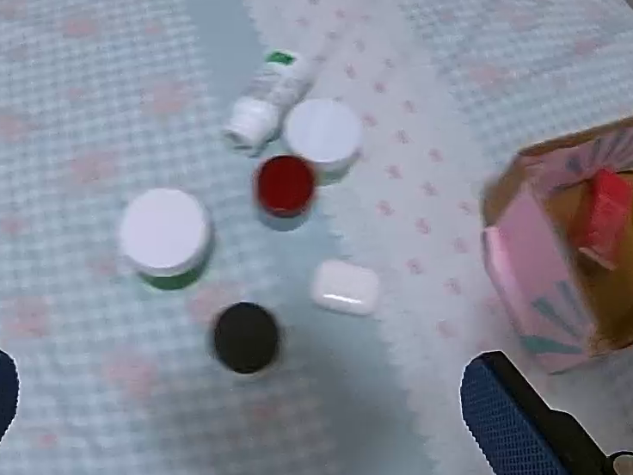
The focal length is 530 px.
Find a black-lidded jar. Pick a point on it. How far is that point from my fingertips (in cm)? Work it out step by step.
Where the fingertips would meet: pixel (237, 348), depth ~ 13.1 cm
Black-lidded jar: pixel (243, 337), depth ~ 37.0 cm
Ahead = object depth - fingertip depth = 37.0 - 13.1 = 23.9 cm
Right of the fingertips ~ 0.4 cm
Down from the fingertips ~ 5.6 cm
Distance = sqrt(ahead**2 + right**2 + down**2) = sqrt(23.9**2 + 0.4**2 + 5.6**2) = 24.6 cm
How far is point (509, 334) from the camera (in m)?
0.40
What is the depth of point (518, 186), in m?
0.38
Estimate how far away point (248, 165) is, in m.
0.48
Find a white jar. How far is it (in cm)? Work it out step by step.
Location: (323, 132)
Opposite edges: (295, 107), (353, 161)
Apparent span = sqrt((353 - 295)**2 + (161 - 107)**2) = 79 px
Physical span ~ 7.1 cm
Depth = focal length * physical span / apparent span = 530 * 7.1 / 79 = 47.6 cm
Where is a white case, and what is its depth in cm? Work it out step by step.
Location: (346, 288)
Opposite edges: (313, 280), (377, 296)
Apparent span = sqrt((377 - 313)**2 + (296 - 280)**2) = 66 px
Physical span ~ 5.4 cm
Depth = focal length * physical span / apparent span = 530 * 5.4 / 66 = 43.4 cm
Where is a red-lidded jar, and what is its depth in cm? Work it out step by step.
Location: (285, 186)
Opposite edges: (254, 186), (316, 186)
Apparent span = 316 - 254 = 62 px
Physical span ~ 5.1 cm
Depth = focal length * physical span / apparent span = 530 * 5.1 / 62 = 43.6 cm
